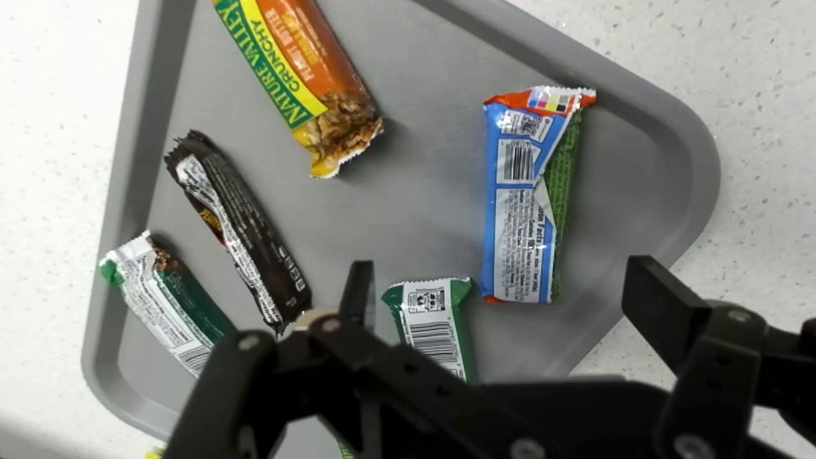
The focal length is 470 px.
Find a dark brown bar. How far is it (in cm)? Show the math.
Position in the image: (239, 229)
Edge pixels: (220, 241), (266, 212)
Span in the image = √((266 − 220)² + (241 − 212)²) = 54 px
True span ≈ 3.2 cm
Depth = focal length × true span ÷ span in the image = 470 × 3.2 ÷ 54 = 27.9 cm
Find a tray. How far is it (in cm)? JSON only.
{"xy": [433, 191], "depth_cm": 26.7}
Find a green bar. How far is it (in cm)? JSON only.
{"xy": [433, 327], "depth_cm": 28.5}
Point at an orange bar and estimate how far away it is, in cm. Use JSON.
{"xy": [309, 80], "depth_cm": 22.3}
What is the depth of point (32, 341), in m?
0.39
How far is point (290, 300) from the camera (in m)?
0.30
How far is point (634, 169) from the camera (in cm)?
24.4
